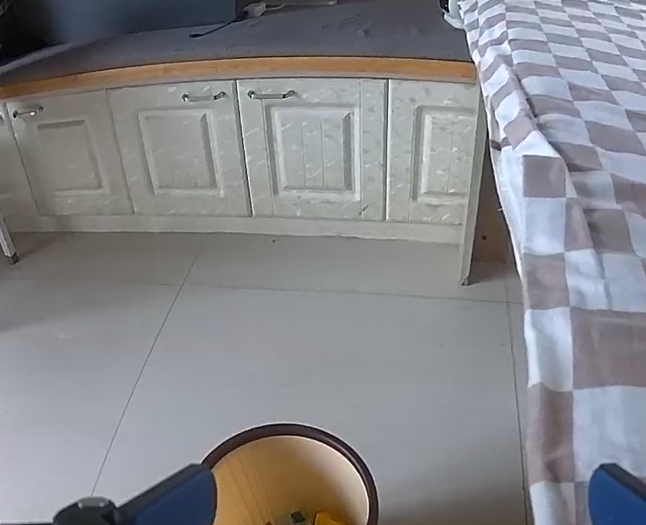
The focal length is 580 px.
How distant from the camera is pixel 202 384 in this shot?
1156 millimetres

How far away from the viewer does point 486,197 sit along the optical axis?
1.234 metres

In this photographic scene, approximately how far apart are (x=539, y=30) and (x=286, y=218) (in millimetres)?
1012

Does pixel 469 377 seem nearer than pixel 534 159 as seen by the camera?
No

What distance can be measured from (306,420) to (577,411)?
0.925m

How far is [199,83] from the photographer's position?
1.289 meters

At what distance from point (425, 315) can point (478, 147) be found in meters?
0.388

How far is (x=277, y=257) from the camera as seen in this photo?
4.823ft

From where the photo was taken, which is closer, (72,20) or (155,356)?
(155,356)

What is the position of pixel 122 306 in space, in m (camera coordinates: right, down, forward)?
(-0.494, 0.097, 1.367)

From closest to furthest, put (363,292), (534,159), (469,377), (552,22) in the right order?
1. (534,159)
2. (552,22)
3. (469,377)
4. (363,292)

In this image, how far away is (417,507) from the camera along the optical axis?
89.9 centimetres

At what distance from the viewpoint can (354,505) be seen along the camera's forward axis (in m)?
0.758

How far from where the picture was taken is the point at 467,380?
3.647 ft

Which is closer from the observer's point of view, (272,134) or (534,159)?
(534,159)

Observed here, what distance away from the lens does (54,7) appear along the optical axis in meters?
1.400

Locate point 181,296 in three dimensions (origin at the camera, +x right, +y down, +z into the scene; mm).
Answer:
(-344, 77, 1378)

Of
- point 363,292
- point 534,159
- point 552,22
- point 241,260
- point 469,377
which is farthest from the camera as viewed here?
point 241,260

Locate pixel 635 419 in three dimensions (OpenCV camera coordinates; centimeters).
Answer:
(10.4, 5.1, 16.9)

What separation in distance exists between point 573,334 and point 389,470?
2.718 ft

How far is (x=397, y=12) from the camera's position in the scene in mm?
1386

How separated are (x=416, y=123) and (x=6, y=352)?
1117 mm

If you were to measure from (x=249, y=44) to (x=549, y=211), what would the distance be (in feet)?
3.707
